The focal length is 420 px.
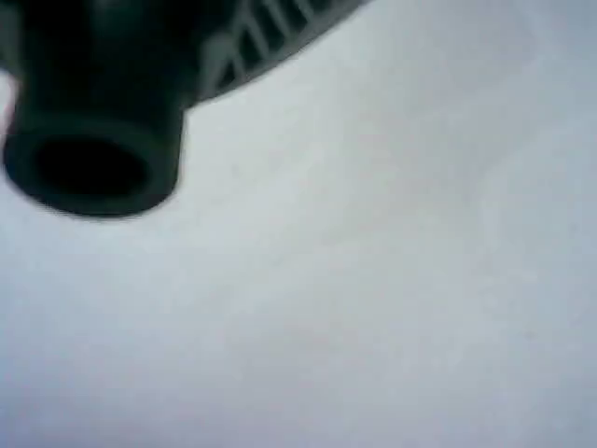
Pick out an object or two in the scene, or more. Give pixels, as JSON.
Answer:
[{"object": "black sleeve", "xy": [93, 149]}]

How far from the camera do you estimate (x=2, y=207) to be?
19.9 cm

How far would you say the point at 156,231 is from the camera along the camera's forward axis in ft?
0.677

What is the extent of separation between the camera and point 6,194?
0.197 metres

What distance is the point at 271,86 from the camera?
0.188 meters

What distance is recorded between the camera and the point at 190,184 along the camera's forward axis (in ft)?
0.657

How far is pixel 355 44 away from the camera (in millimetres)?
184

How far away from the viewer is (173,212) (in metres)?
0.204
